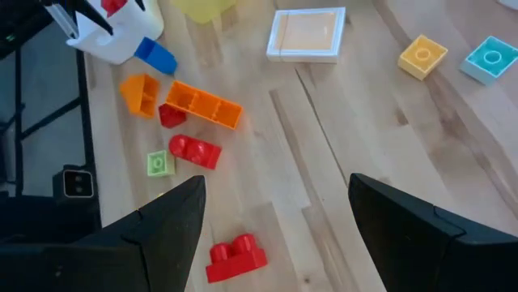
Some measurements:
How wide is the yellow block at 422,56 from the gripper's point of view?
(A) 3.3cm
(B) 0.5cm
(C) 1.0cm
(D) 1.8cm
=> (A) 3.3cm
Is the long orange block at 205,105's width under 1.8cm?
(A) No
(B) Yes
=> (A) No
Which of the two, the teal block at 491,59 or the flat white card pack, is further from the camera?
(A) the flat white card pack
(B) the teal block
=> (A) the flat white card pack
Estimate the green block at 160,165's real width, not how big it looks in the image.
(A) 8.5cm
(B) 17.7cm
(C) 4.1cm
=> (C) 4.1cm
